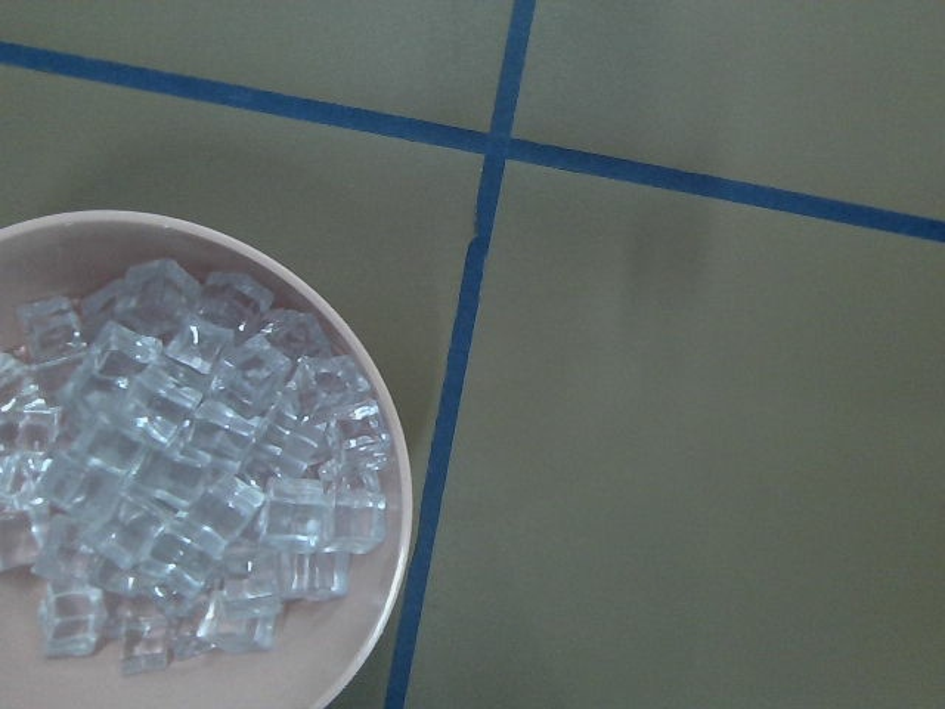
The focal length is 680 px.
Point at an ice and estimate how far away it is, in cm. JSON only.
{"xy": [74, 606], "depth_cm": 28.2}
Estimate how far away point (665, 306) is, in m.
0.331
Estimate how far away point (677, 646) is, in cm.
34.7
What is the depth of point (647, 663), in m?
0.347
